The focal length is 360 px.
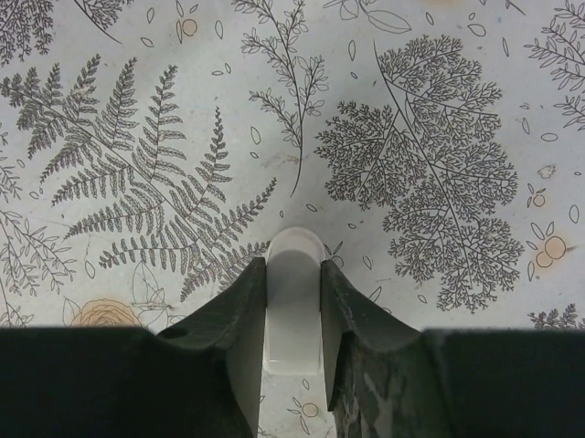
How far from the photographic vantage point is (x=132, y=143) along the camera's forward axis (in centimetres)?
17.4

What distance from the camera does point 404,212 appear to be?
0.171 metres

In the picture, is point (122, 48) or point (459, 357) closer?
point (459, 357)

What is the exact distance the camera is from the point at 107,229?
17.9cm

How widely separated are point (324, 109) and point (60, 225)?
0.473 feet

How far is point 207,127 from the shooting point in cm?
17.1

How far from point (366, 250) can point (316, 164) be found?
0.048m

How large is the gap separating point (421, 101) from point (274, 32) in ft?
0.247

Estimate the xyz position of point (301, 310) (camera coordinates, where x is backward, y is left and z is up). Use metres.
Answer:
(-0.140, -0.002, -0.034)

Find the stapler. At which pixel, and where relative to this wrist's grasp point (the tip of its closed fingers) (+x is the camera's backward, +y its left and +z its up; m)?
[294, 301], offset (0.010, 0.000, -0.012)

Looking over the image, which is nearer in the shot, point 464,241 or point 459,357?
point 459,357

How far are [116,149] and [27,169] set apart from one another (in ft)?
0.156

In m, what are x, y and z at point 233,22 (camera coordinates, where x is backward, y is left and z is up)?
(-0.165, 0.029, 0.093)

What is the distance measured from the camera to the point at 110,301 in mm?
184

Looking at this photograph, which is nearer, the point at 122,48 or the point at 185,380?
the point at 185,380

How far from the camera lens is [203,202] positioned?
17.5 cm

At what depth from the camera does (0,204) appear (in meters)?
0.180

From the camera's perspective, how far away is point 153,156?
0.570ft
